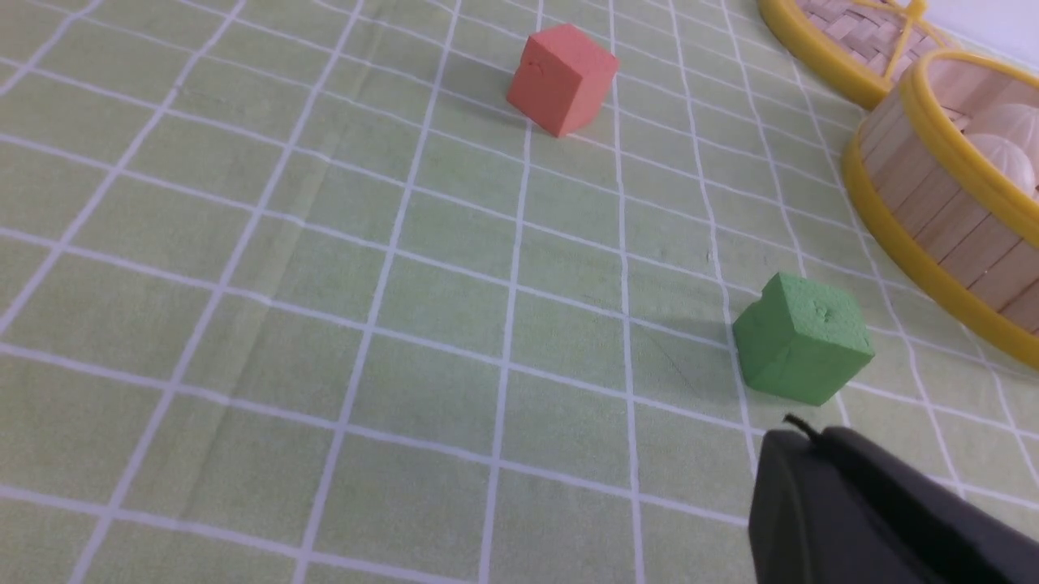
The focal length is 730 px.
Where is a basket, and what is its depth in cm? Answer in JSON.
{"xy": [933, 211], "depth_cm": 37.6}
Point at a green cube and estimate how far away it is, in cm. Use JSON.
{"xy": [802, 349], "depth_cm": 27.3}
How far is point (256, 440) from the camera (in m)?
0.208
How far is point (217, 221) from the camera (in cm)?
25.4
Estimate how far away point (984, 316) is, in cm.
36.8
